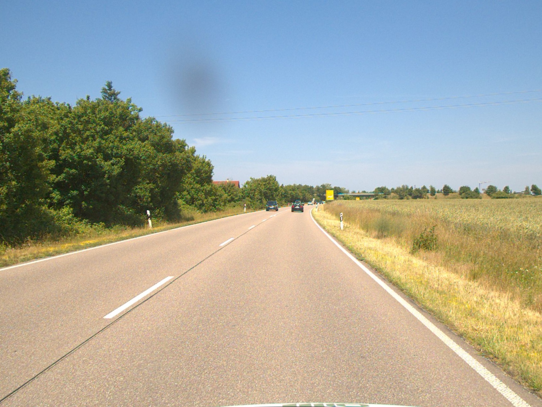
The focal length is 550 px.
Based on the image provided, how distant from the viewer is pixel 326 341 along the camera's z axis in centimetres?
614

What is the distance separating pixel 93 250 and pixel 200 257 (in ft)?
14.0

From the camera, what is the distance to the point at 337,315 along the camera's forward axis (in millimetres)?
7475

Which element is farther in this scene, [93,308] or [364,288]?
[364,288]

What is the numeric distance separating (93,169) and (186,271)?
1908 cm

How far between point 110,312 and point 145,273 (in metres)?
4.17

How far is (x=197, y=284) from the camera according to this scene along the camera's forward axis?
10.3 metres

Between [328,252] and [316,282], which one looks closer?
[316,282]

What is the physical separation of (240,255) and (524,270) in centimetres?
782

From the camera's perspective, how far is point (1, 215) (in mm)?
20214

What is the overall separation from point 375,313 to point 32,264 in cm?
954

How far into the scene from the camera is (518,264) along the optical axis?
12.7m

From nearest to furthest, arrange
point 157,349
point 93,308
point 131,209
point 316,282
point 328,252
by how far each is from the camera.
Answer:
point 157,349 → point 93,308 → point 316,282 → point 328,252 → point 131,209

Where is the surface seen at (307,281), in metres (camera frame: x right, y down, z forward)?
(0.71, 1.45, 10.71)

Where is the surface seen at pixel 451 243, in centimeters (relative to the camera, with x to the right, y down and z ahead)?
(596, 125, 1783)

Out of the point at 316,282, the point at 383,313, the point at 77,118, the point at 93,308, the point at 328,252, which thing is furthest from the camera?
the point at 77,118

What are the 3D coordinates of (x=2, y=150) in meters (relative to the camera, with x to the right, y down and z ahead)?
(-9.53, -1.79, 19.87)

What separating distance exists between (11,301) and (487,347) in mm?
7026

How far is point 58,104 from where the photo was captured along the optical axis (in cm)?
3052

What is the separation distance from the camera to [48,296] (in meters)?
9.01

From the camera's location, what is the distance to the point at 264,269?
12.6 meters

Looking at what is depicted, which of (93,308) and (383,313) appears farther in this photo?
(93,308)

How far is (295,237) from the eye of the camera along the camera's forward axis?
946 inches
